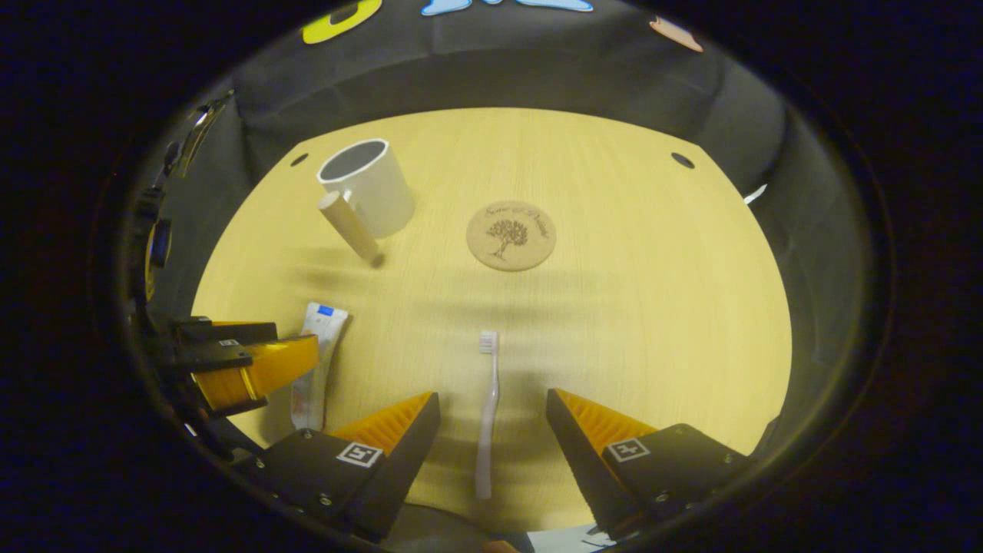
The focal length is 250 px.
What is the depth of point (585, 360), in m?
0.197
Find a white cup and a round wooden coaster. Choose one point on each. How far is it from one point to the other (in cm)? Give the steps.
White cup: at (359, 171), depth ≈ 17.0 cm
Round wooden coaster: at (510, 229), depth ≈ 26.0 cm
Difference in the image plane ≈ 14.0 cm
Depth difference = 26.0 - 17.0 = 9.0 cm
Distance = √(difference in the image plane² + depth difference²) = √(14.0² + 9.0²) = 16.6 cm
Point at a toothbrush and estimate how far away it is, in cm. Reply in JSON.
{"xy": [489, 336], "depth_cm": 20.9}
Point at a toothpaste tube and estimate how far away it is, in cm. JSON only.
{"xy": [326, 319], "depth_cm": 19.9}
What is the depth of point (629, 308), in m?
0.216
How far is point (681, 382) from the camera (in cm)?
17.5
